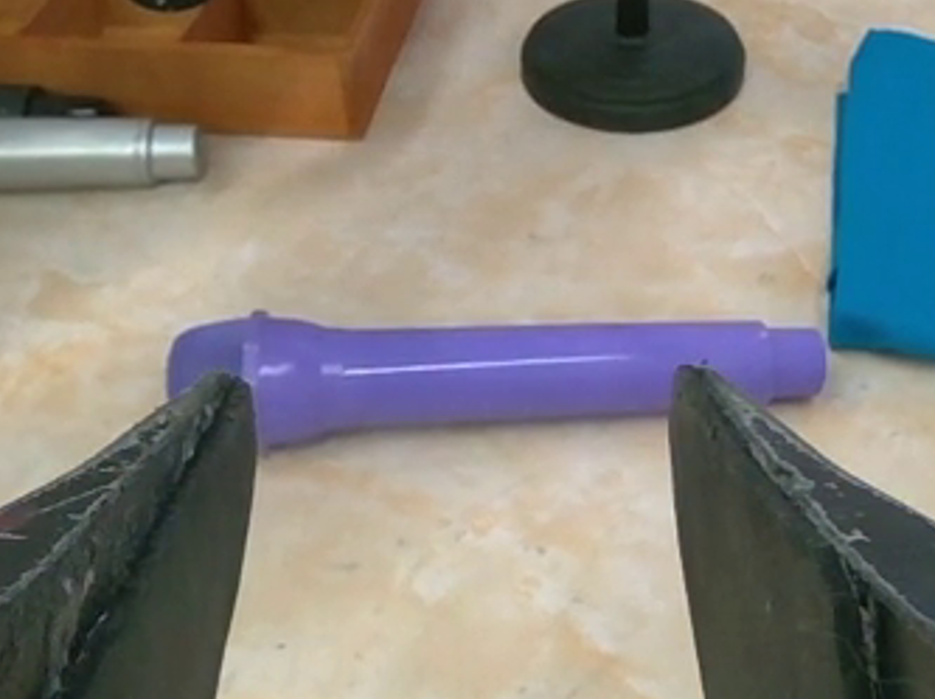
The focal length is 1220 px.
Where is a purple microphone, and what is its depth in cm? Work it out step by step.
Pixel: (391, 374)
Edge pixels: (169, 378), (821, 390)
Size in the image = sqrt((821 - 169)^2 + (390 - 378)^2) = 652 px
Physical size ≈ 23.0 cm
Depth = focal length * physical size / size in the image = 1220 * 23.0 / 652 = 43.0 cm
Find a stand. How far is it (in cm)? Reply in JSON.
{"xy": [630, 57], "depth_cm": 60.0}
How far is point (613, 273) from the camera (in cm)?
50.8
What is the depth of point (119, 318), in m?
0.50
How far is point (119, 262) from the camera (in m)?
0.53
